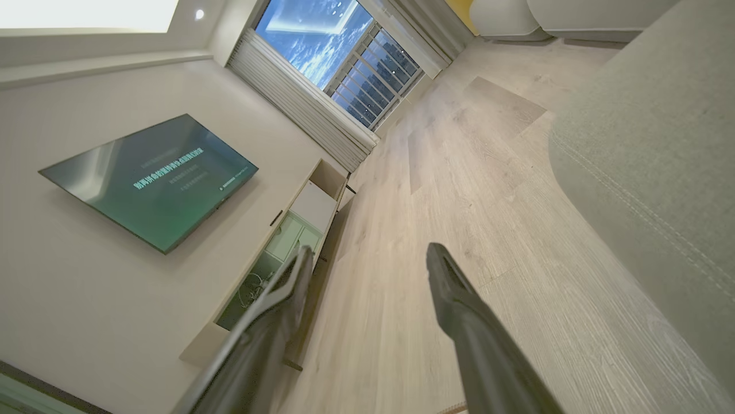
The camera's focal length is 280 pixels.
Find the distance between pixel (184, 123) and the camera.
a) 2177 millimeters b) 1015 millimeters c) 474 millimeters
a
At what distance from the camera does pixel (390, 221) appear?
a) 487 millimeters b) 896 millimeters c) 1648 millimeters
c
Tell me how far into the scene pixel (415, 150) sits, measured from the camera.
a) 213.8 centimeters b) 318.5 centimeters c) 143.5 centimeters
a
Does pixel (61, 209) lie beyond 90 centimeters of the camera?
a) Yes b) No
a
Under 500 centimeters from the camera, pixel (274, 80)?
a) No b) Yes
b
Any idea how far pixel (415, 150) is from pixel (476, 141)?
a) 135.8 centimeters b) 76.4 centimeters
b
